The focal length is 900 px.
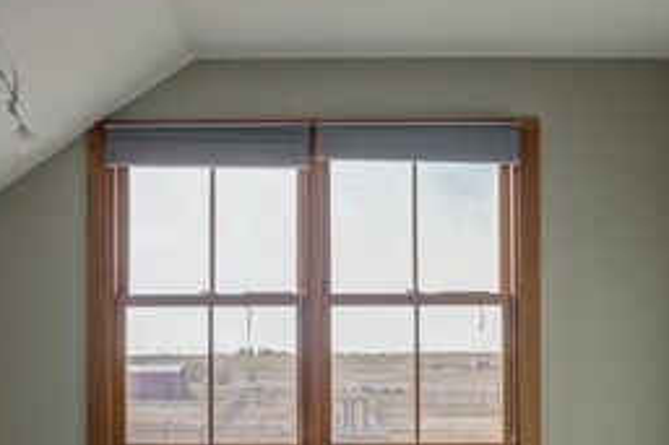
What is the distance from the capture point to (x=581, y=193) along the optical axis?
424 centimetres

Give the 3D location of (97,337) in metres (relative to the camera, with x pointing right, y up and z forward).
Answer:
(-1.10, -0.54, 4.10)

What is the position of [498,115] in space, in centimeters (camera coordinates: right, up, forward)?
(76, 48, 430)

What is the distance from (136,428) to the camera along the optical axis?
162 inches

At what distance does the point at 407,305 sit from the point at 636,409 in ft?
3.81

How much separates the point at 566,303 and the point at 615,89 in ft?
3.34

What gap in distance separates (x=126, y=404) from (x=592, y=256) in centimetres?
228

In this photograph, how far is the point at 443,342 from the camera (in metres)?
4.20

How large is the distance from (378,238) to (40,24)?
179 cm

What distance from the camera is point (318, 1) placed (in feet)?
11.9

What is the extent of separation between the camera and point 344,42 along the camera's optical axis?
411 cm

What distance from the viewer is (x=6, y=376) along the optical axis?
13.4 feet

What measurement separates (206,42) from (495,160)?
1403 millimetres

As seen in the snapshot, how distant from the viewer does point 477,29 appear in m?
3.96

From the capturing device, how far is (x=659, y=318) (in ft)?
13.6

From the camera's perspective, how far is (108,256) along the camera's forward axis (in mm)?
4176

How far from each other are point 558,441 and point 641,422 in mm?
393

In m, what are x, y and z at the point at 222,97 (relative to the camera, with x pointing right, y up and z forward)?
(-0.52, 0.57, 4.30)
